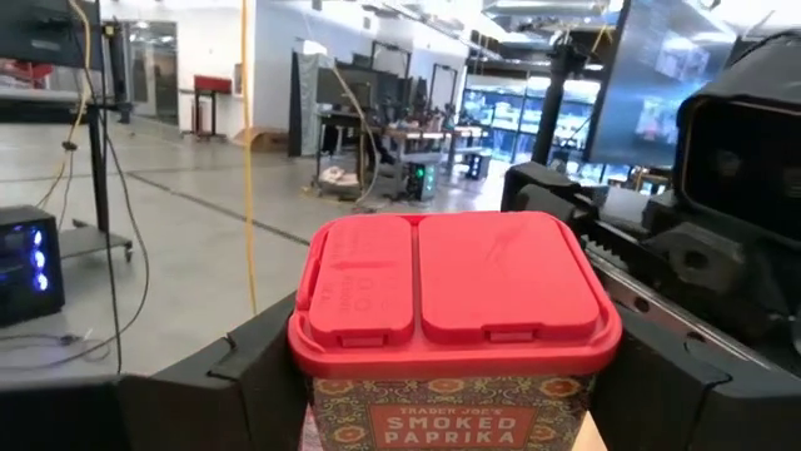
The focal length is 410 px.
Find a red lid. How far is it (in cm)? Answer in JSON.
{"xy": [376, 375], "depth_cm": 7.6}
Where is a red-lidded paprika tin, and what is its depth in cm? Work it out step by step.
Pixel: (449, 295)
Edge pixels: (287, 331), (621, 331)
Size in the image = 621 - 287 = 334 px
Real size ≈ 6.4 cm
Distance = focal length · real size / size in the image = 410 · 6.4 / 334 = 7.9 cm
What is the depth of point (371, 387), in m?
0.079
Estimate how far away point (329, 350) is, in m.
0.077
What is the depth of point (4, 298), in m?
1.758
